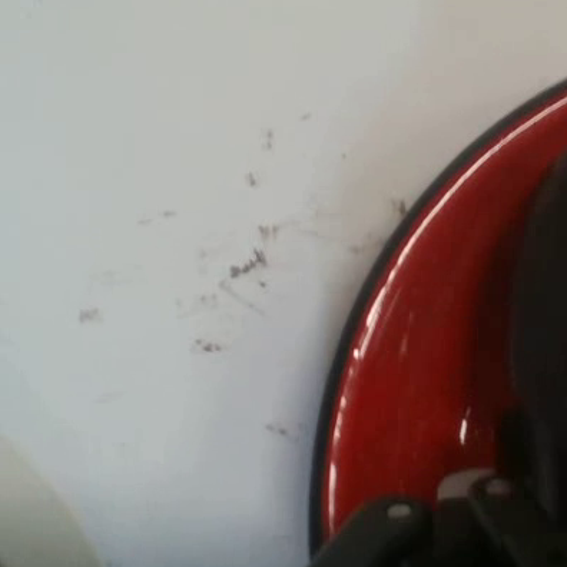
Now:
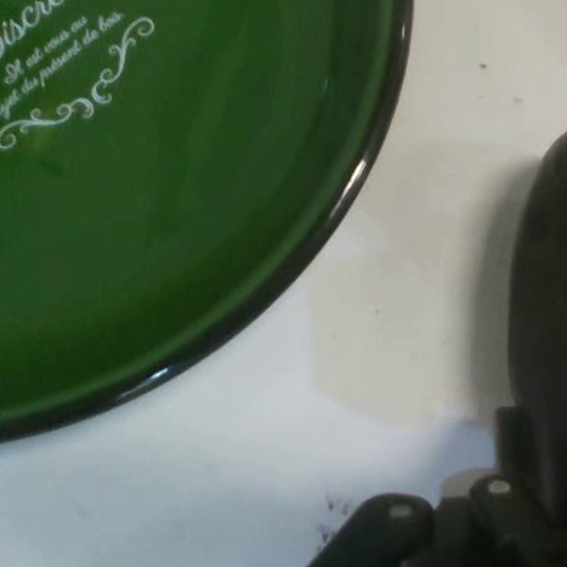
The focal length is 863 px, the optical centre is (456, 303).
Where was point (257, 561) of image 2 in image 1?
out of view
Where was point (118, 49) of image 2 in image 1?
out of view
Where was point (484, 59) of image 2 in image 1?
out of view
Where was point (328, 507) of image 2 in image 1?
out of view
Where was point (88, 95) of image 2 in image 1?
out of view
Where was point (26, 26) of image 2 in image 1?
out of view
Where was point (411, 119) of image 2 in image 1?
out of view
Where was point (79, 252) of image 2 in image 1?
out of view
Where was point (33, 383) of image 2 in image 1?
out of view
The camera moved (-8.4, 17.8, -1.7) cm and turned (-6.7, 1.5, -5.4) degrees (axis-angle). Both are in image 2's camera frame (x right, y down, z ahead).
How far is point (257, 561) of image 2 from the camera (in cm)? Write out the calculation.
Match in image 1: out of view, so can't triangulate
Estimated depth ≈ 21.7 cm
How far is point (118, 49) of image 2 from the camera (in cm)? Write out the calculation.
Match in image 1: out of view, so can't triangulate
Estimated depth ≈ 23.8 cm
